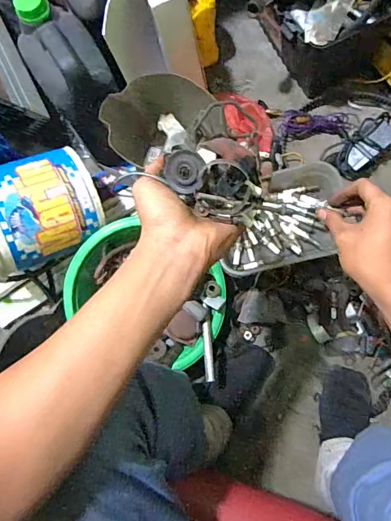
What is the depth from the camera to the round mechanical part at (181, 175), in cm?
37.7
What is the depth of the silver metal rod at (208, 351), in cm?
72.0
